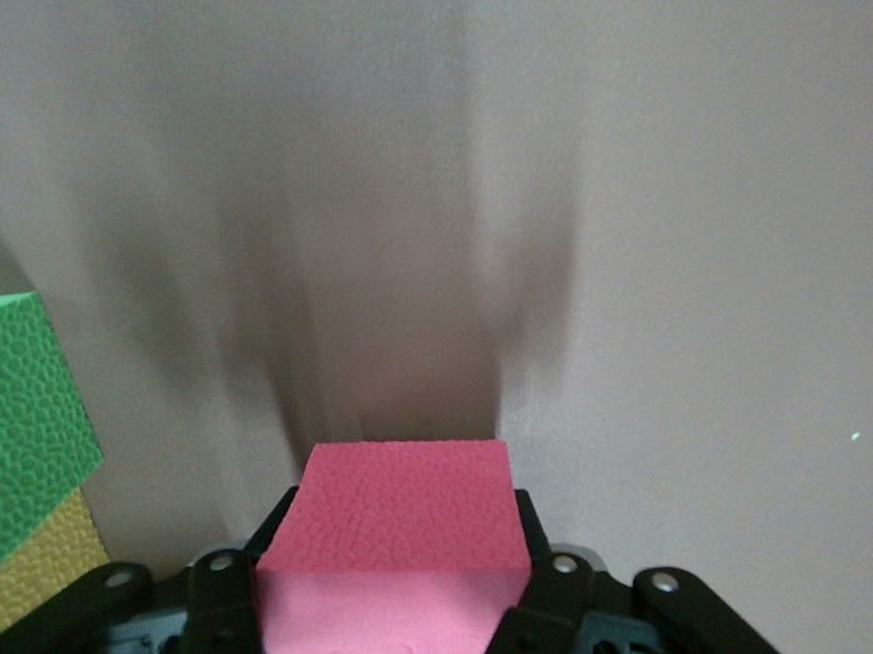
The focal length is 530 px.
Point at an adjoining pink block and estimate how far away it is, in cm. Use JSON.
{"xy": [396, 555], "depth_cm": 11.3}
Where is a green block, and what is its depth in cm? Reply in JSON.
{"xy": [49, 450], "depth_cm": 15.1}
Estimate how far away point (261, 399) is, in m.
0.168
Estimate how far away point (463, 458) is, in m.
0.149
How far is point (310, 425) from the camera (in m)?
0.172
